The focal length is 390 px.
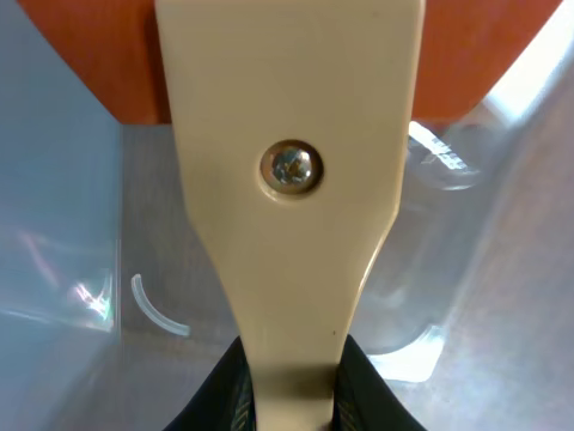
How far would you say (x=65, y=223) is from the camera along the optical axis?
0.575 ft

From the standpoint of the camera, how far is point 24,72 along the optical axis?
0.15 meters

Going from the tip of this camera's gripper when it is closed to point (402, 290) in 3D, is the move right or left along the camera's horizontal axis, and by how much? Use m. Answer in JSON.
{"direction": "right", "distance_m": 0.053}

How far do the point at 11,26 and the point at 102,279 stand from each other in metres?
0.11

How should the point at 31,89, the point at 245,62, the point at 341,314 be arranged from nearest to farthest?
1. the point at 245,62
2. the point at 341,314
3. the point at 31,89

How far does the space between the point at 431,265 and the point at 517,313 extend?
0.05 metres

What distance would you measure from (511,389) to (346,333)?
18.6cm

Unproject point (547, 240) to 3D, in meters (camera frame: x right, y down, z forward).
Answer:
(0.117, 0.011, 0.170)

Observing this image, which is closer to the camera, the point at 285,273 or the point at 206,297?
the point at 285,273

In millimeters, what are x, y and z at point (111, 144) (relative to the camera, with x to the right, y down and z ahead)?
(-72, -29, 161)

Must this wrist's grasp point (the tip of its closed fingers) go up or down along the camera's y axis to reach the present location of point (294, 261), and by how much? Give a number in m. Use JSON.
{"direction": "up", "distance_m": 0.026}

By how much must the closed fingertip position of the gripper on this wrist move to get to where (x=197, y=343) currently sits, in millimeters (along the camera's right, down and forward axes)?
(-47, 31, 103)

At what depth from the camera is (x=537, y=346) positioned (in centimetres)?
19.3

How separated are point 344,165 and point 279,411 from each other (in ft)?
0.18

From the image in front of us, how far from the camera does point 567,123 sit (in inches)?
5.91

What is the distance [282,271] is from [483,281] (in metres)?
0.15

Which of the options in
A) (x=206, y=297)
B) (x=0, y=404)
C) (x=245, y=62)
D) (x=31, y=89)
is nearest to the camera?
(x=245, y=62)

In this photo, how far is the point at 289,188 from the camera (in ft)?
0.20

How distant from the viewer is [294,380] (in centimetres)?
7.9

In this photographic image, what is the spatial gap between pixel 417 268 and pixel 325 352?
0.12 metres

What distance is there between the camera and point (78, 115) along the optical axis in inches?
6.18

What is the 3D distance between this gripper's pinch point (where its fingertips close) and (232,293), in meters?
0.04

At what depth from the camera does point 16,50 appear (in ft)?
0.49

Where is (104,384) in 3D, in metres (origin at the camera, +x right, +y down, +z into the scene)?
(-0.099, 0.092, 0.211)

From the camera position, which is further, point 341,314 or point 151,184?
point 151,184

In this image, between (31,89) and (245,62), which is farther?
(31,89)

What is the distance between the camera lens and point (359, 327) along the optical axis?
19.1 cm
